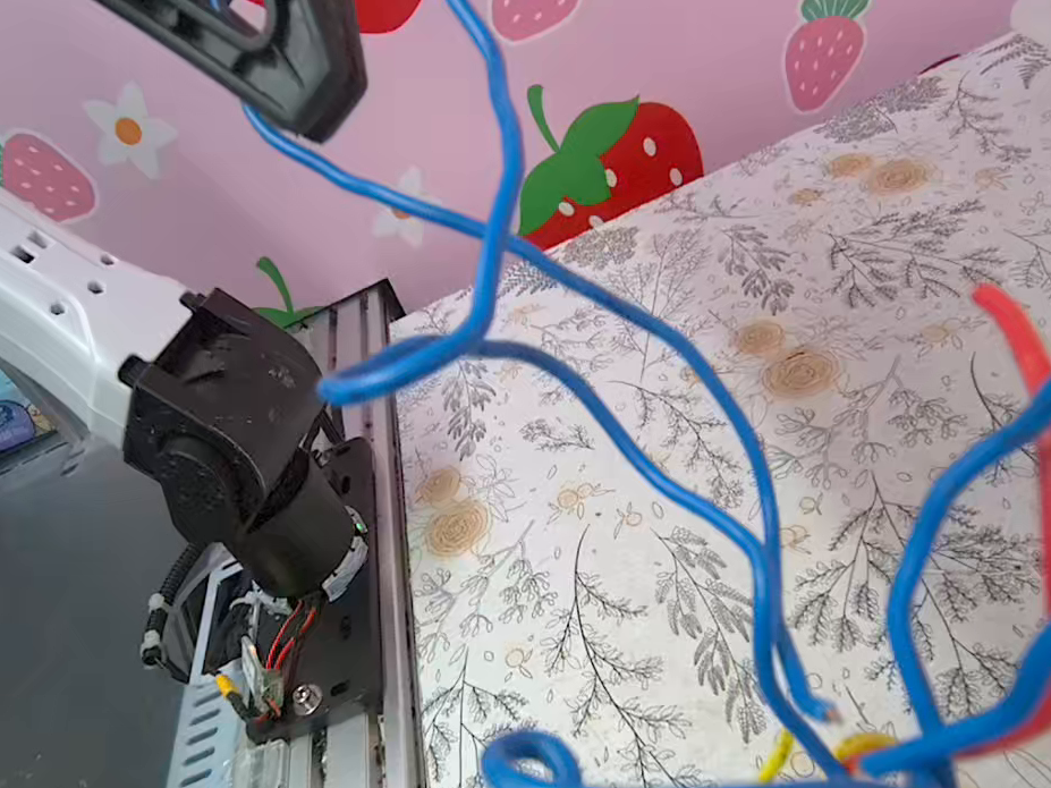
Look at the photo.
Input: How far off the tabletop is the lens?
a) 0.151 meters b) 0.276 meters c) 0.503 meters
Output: b
